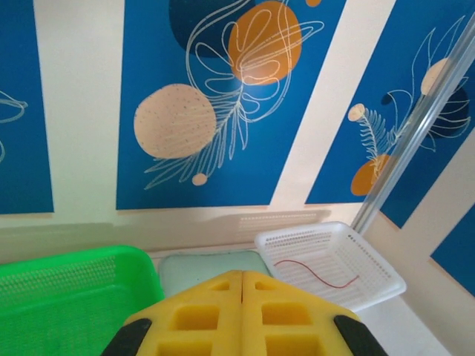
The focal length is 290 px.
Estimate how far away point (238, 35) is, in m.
0.554
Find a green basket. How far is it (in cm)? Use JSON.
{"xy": [64, 303], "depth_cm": 59.0}
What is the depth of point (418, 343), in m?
0.727
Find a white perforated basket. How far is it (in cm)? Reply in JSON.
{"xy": [330, 248], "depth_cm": 91.7}
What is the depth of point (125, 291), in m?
0.643
